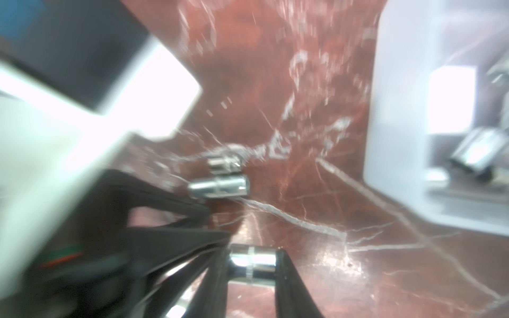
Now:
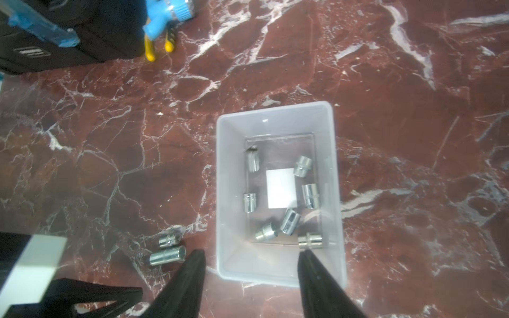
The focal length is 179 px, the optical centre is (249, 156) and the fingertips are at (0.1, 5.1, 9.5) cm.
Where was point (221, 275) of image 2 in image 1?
[432, 216]
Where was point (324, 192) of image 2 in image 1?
out of view
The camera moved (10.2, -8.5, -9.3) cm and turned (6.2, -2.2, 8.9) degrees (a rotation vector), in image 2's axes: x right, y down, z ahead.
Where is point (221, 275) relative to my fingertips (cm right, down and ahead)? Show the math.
In image 1: (432, 216)
Lens distortion: small
Without the rotation = (432, 216) rotated by (-6.2, 2.2, -8.9) degrees = (463, 209)
Shift in x = 463 - 221 = 242 px
Pixels from centre = 463 - 249 = 214 px
Depth = (focal length * move right - pixels from centre * move ahead) / shift = (179 * 10.2 - 214 * (-9.3)) / 242 = (1825.8 - (-1990.2)) / 242 = 3816 / 242 = 15.8 cm
Right of the camera ~ -2.5 cm
Down from the camera ~ 9.8 cm
From the fingertips = (right, down, depth) - fingertips = (-2.5, 9.8, 15.8) - (0.1, 5.1, 9.5) = (-2.6, 4.7, 6.3) cm
Between the fingers? no
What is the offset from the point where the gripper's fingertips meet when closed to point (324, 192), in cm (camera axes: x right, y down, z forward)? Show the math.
In image 1: out of view, so can't triangulate
Estimated depth ~ 20.1 cm
Right of the camera ~ 8.4 cm
Down from the camera ~ 3.7 cm
From the fingertips = (right, down, depth) - fingertips = (8.4, 3.7, 20.1) - (0.1, 5.1, 9.5) = (8.3, -1.4, 10.6) cm
Between the fingers? no
